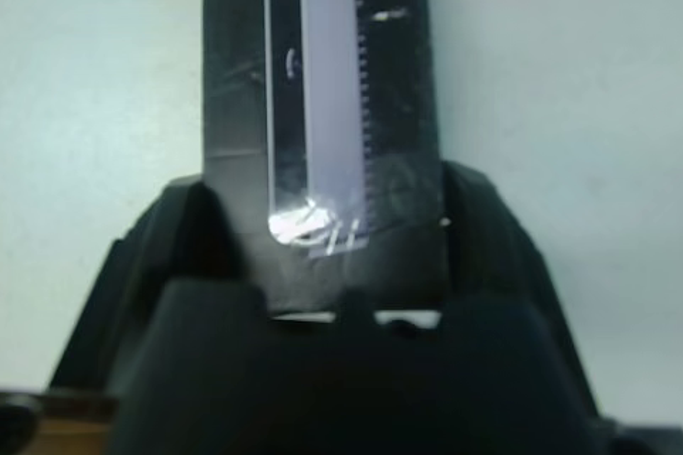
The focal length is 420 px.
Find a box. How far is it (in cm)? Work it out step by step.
Pixel: (323, 159)
Endpoints: (203, 96), (432, 83)
Apparent size = √((432 - 203)² + (96 - 83)²) = 229 px
True size ≈ 5.7 cm
Depth = focal length × true size / apparent size = 420 × 5.7 / 229 = 10.5 cm
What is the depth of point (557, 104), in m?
0.147
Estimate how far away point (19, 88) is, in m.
0.145
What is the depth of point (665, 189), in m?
0.148
